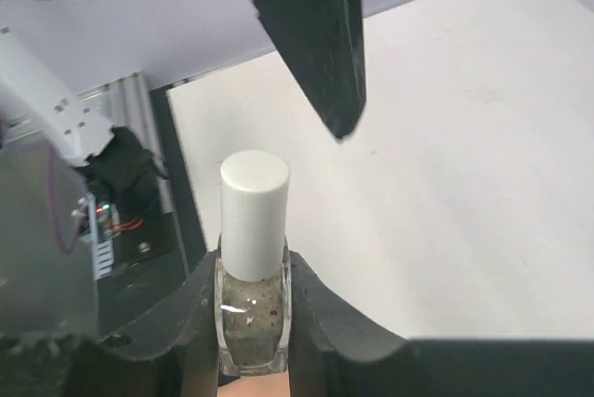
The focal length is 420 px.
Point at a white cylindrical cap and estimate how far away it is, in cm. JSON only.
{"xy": [255, 176], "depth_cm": 9.4}
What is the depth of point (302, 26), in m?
0.129
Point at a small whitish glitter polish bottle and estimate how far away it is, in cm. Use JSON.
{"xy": [253, 311], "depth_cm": 10.7}
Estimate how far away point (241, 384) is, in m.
0.437
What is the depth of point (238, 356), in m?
0.112
